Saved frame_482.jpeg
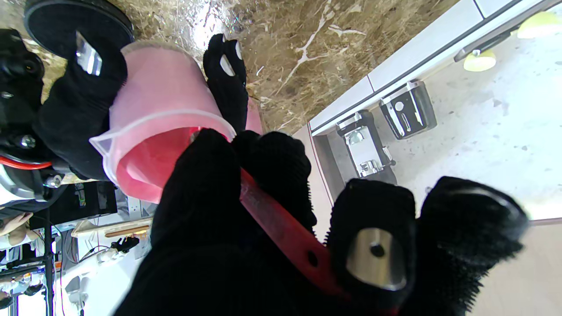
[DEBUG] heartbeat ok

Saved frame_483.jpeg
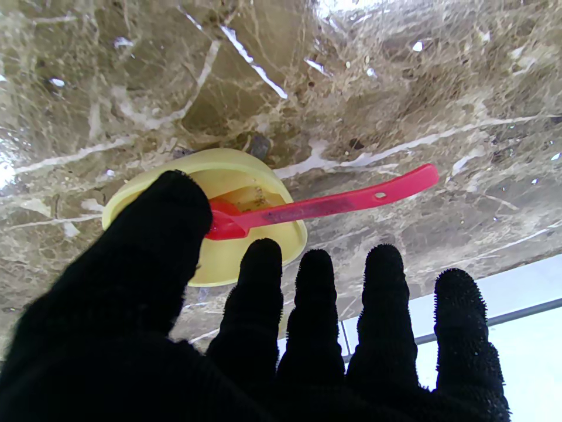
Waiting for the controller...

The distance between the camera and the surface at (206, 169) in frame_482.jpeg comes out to 7 cm.
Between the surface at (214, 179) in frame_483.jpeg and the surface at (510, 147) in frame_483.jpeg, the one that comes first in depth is the surface at (214, 179) in frame_483.jpeg.
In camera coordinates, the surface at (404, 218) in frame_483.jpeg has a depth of 26 cm.
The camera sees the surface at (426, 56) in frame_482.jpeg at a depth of 46 cm.
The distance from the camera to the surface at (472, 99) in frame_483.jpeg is 18 cm.
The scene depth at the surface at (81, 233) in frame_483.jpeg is 22 cm.
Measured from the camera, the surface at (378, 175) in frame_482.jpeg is 64 cm away.
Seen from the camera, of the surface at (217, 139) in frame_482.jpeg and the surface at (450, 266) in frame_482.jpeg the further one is the surface at (217, 139) in frame_482.jpeg.
